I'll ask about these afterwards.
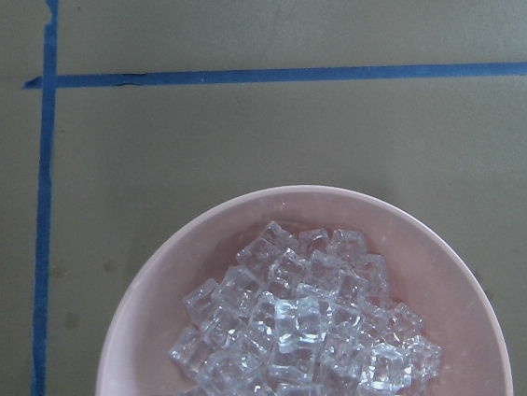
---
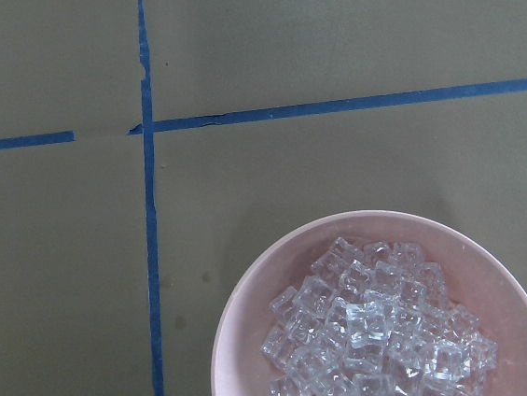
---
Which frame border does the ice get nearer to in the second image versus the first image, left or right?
right
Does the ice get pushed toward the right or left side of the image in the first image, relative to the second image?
left
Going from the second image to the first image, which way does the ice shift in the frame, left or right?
left
